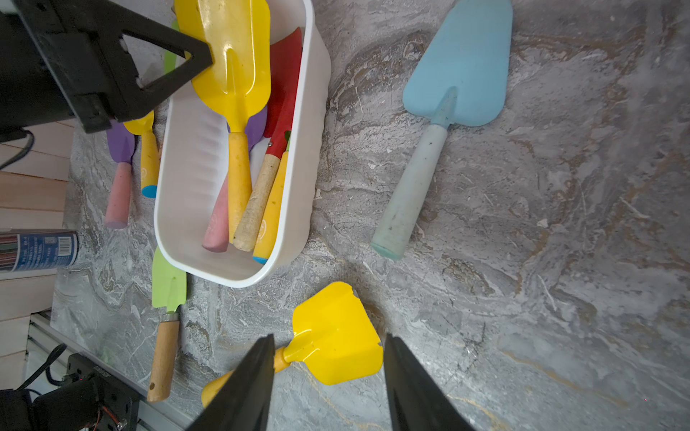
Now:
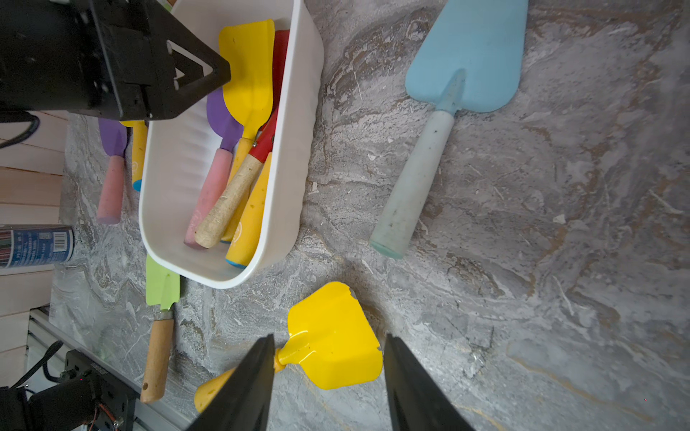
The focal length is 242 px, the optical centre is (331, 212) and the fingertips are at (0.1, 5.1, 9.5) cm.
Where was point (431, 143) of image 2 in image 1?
[427, 153]
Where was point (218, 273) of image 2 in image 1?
[233, 273]
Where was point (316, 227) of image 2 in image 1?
[319, 231]
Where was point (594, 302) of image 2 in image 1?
[575, 298]
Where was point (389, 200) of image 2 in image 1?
[389, 206]
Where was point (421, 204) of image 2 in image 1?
[418, 210]
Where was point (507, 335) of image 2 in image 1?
[497, 330]
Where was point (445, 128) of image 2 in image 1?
[439, 140]
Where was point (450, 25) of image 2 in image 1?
[444, 46]
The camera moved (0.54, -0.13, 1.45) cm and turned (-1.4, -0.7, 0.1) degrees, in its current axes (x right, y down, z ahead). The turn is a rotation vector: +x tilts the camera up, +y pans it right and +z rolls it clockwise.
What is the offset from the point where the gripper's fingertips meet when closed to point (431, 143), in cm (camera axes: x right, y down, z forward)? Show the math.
In image 1: (427, 153)
Lens distortion: small
With the camera's turn undone = (427, 153) rotated by (1.4, 0.7, -0.1) degrees = (431, 146)
Disparity in y = 146 - 143 = 3 px, too small to triangulate
Depth by eye: about 16.8 cm
Right of the camera: about 7.0 cm
Down from the camera: about -4.5 cm
From the fingertips = (right, down, depth) - fingertips = (7.0, -4.5, 16.8) - (0.1, 5.1, 9.5) = (6.9, -9.6, 7.3) cm
Between the fingers? no
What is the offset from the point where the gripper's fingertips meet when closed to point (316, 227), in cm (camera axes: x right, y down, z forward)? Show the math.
In image 1: (319, 231)
Lens distortion: small
With the camera's turn undone = (319, 231) rotated by (1.4, 0.7, -0.1) degrees = (322, 225)
Disparity in x = 322 - 316 = 6 px, too small to triangulate
Depth by eye: about 22.9 cm
Right of the camera = (x - centre x) * depth / focal length = (316 - 331) * 22.9 / 242 = -1.4 cm
Down from the camera = (y - centre y) * depth / focal length = (227 - 212) * 22.9 / 242 = 1.4 cm
From the fingertips = (right, down, depth) - fingertips = (-1.4, 1.4, 22.9) - (0.1, 5.1, 9.5) = (-1.5, -3.7, 13.4) cm
Between the fingers? no
